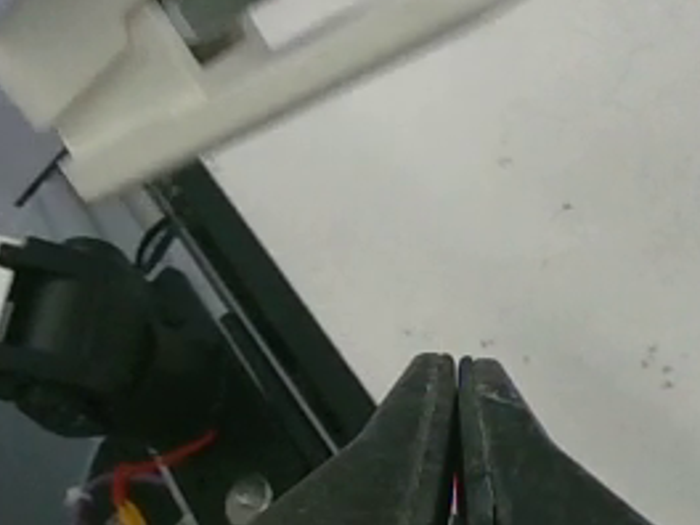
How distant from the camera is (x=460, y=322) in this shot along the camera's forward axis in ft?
1.772

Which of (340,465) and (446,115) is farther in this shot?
(446,115)

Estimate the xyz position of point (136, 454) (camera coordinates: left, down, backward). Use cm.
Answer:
(12.2, 11.1, -62.5)

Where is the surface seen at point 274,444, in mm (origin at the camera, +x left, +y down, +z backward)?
(39, 98, -574)

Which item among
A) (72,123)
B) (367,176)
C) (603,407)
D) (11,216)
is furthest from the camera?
(11,216)

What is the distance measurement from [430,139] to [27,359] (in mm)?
250

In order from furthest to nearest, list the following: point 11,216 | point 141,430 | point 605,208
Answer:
point 11,216, point 141,430, point 605,208

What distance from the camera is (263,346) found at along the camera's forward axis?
622mm

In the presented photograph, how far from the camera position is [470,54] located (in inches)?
24.22

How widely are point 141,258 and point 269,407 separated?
181mm

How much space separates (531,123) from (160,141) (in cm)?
40.9

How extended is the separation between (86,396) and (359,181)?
0.201 metres

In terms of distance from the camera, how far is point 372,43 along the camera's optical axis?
162 millimetres

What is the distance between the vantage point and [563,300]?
1.662ft

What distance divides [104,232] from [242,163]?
125 mm

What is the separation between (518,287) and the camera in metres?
0.526

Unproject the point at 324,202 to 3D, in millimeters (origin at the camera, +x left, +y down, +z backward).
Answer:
(14, -36, -640)

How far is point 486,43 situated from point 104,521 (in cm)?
35.9

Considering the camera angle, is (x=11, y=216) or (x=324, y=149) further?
(x=11, y=216)

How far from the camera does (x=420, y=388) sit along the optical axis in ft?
0.414

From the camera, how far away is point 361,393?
56.2 cm

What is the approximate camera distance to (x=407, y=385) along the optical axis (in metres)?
0.128

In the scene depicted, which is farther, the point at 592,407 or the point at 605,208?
the point at 605,208
